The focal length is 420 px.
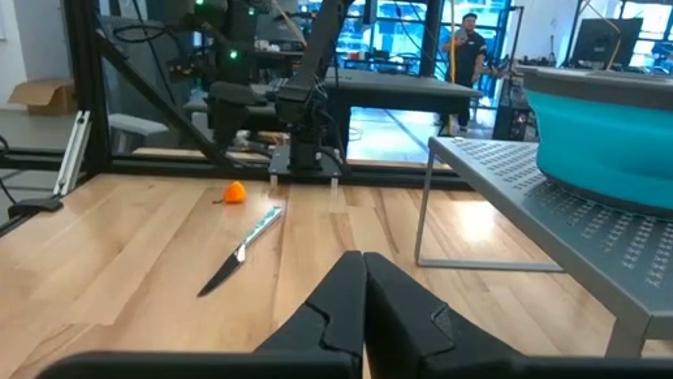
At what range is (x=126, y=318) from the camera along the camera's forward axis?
375 millimetres

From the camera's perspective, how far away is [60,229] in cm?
52.3

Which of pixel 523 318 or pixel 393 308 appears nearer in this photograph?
pixel 393 308

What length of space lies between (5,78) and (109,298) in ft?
15.393

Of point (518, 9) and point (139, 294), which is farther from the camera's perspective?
point (518, 9)

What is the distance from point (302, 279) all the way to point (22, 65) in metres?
4.713

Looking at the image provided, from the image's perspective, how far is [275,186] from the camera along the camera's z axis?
730 mm

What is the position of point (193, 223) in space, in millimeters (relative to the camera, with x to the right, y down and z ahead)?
(-195, 46, 572)

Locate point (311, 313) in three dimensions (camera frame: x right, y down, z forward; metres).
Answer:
(-0.004, 0.020, 0.070)

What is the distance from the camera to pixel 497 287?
0.471 meters

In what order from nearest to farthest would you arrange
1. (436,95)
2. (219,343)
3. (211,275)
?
(219,343) < (211,275) < (436,95)

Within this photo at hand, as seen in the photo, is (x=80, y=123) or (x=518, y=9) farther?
(x=518, y=9)

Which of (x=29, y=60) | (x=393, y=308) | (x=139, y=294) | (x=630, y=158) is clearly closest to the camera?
(x=393, y=308)

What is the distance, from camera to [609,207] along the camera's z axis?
11.46 inches

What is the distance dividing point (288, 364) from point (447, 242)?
562mm

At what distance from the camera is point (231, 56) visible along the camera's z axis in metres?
0.562

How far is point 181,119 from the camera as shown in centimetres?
72.3

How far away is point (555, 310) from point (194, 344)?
0.355m

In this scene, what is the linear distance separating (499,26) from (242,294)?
451.5 centimetres

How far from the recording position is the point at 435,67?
1.530 m

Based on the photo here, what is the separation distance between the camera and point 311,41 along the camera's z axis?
727 mm

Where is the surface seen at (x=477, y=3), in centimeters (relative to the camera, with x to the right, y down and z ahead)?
(139.7, -185.1, 423.5)

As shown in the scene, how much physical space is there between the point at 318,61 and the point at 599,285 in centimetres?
61.2
